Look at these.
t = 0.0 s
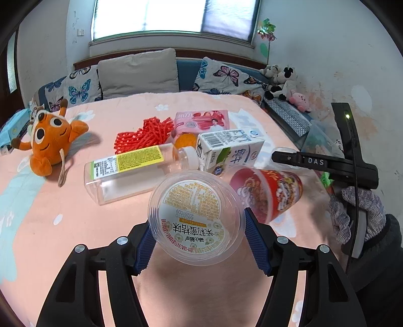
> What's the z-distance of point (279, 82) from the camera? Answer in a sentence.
Judging by eye, point (279, 82) is 1.076 metres from the camera.
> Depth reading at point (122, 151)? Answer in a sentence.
Seen from the camera, point (122, 151) lies at a depth of 0.235 metres.
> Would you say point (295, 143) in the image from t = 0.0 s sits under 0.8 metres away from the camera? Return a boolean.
False
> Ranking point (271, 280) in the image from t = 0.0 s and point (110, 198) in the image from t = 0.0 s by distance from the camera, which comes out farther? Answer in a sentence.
Of the two, point (271, 280) in the image from t = 0.0 s and point (110, 198) in the image from t = 0.0 s, the farther is point (110, 198) in the image from t = 0.0 s.
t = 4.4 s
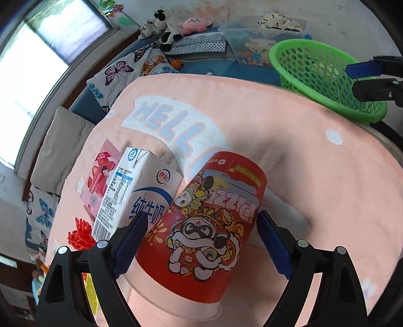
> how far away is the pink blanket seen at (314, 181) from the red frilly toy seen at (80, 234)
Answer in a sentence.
The actual distance between the red frilly toy seen at (80, 234) and the pink blanket seen at (314, 181) is close to 0.302 metres.
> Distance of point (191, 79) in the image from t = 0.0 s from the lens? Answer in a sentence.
From where the picture was taken, point (191, 79) in the image from t = 0.0 s is about 1.064 metres away.
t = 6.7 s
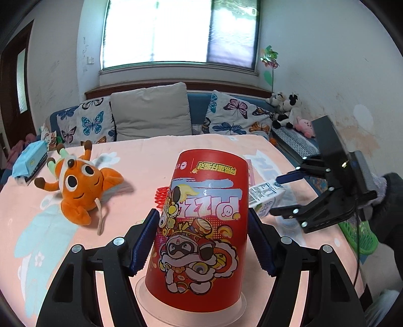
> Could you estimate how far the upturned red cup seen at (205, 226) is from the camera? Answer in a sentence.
The camera sees the upturned red cup seen at (205, 226) at a depth of 0.088 metres.
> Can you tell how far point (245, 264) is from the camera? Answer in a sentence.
The z-distance from the camera to point (245, 264) is 0.215 metres.
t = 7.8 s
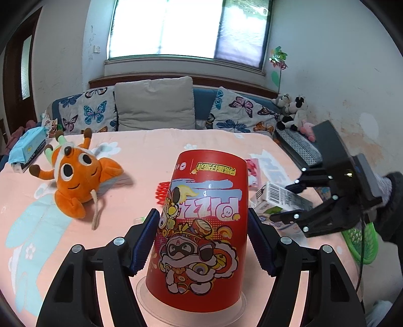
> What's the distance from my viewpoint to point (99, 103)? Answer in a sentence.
From the lens, point (99, 103) is about 0.902 metres away.
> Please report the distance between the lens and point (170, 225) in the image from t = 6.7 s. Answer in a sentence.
Relative to the camera, point (170, 225) in the image from t = 6.7 s sits at a depth of 0.093 metres.
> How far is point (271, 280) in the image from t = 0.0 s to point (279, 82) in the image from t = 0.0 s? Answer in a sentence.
Point (271, 280) in the image from t = 0.0 s and point (279, 82) in the image from t = 0.0 s are 1.443 metres apart.
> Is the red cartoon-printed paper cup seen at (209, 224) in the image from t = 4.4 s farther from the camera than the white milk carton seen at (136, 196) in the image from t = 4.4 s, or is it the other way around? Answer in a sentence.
Between the red cartoon-printed paper cup seen at (209, 224) in the image from t = 4.4 s and the white milk carton seen at (136, 196) in the image from t = 4.4 s, the object deeper in the scene is the white milk carton.
